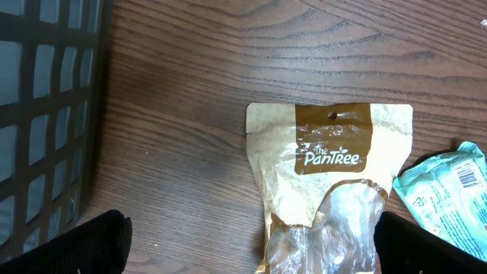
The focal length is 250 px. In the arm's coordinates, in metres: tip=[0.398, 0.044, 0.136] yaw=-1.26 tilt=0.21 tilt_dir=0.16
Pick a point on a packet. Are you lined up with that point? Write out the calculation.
Packet: pixel (329, 151)
Going straight down, the gripper lands at: (239, 136)
Offset right in the image: about 0.079 m
Offset up in the image: about -0.009 m
Image right, in the arm's axes = (cos(yaw), sin(yaw)) = (cos(-1.26), sin(-1.26)) = (0.306, -0.952)
Image up, in the arm's axes = (-sin(yaw), cos(yaw)) = (0.952, 0.306)
Move = offset right * image right + offset up * image up = 0.079 * (0.306, -0.952) + (-0.009) * (0.952, 0.306) = (0.016, -0.078) m
Target = tip + move = (0.398, 0.044) + (0.016, -0.078) = (0.414, -0.034) m
Distance to move = sqrt(0.016^2 + (-0.078)^2) = 0.080 m
Lined up (within 0.02 m)? 0.080 >= 0.02, so no
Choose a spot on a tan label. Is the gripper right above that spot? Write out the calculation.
Tan label: pixel (333, 126)
Going straight down, the gripper lands at: (239, 136)
Offset right in the image: about 0.082 m
Offset up in the image: about 0.013 m
Image right, in the arm's axes = (cos(yaw), sin(yaw)) = (cos(-1.26), sin(-1.26)) = (0.306, -0.952)
Image up, in the arm's axes = (-sin(yaw), cos(yaw)) = (0.952, 0.306)
Move = offset right * image right + offset up * image up = 0.082 * (0.306, -0.952) + 0.013 * (0.952, 0.306) = (0.037, -0.074) m
Target = tip + move = (0.398, 0.044) + (0.037, -0.074) = (0.435, -0.030) m
Distance to move = sqrt(0.037^2 + (-0.074)^2) = 0.083 m
Lined up (within 0.02 m)? 0.083 >= 0.02, so no
